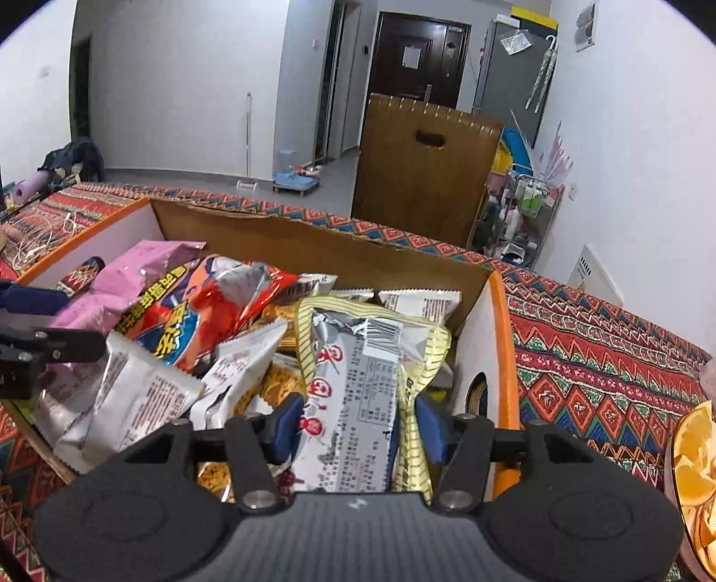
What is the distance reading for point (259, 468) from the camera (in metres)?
0.07

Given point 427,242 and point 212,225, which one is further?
point 427,242

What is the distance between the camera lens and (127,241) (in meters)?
0.24

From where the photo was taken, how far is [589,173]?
1081 mm

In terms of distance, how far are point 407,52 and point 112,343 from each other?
4.58 meters

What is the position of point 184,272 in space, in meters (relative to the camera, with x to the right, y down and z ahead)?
(-0.128, -0.037, 0.218)

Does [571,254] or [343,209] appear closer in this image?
[571,254]

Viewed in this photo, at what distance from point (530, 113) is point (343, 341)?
2765 mm

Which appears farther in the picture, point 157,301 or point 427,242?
point 427,242

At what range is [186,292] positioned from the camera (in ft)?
0.67

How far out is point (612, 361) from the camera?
26.9 centimetres

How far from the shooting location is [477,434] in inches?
3.24

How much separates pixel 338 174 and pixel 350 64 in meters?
1.49

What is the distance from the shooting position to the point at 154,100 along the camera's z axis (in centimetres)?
216.7

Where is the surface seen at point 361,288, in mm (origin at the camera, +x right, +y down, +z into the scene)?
(2, -27, 254)

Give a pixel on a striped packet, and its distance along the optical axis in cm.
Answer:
(358, 385), 13.5 cm

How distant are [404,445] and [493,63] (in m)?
2.80

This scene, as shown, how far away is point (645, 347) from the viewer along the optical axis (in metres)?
0.30
